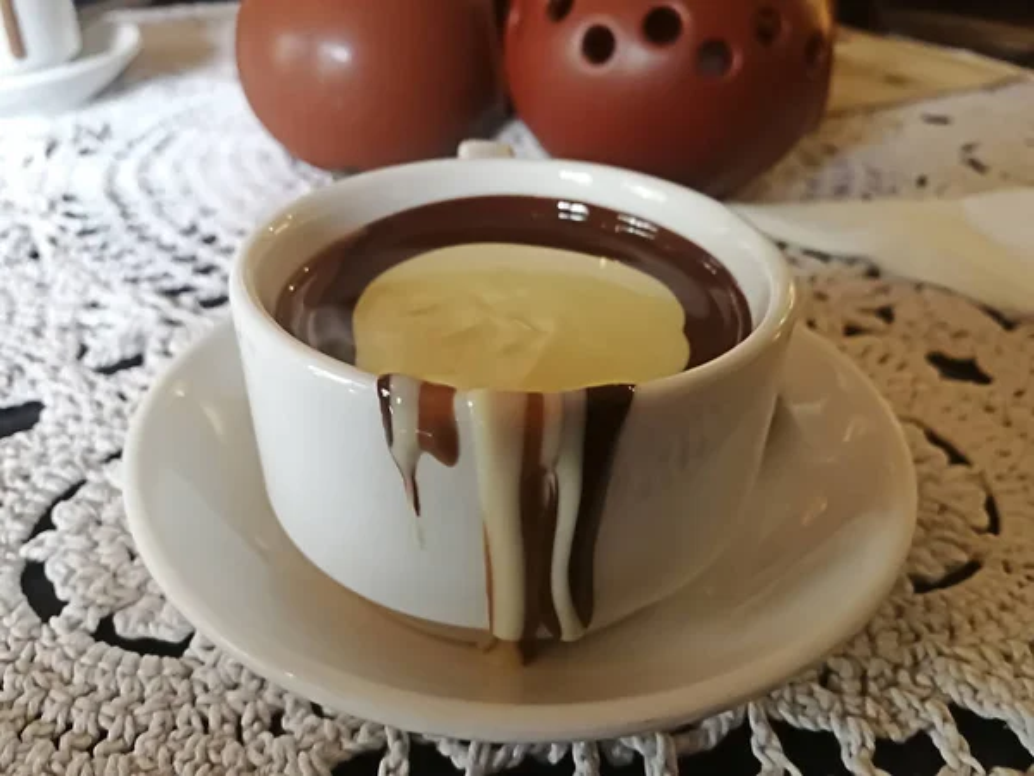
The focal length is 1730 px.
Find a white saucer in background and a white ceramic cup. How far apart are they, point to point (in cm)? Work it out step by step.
White saucer in background: at (574, 683), depth ≈ 28.7 cm
White ceramic cup: at (448, 535), depth ≈ 27.6 cm
Gap across the image ≈ 3.3 cm
Depth gap = 28.7 - 27.6 = 1.1 cm
Straight-line distance = sqrt(gap across the image^2 + depth gap^2) = sqrt(3.3^2 + 1.1^2) = 3.5 cm
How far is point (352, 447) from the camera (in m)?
0.27
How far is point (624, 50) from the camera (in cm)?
42.1
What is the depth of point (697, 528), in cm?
29.1
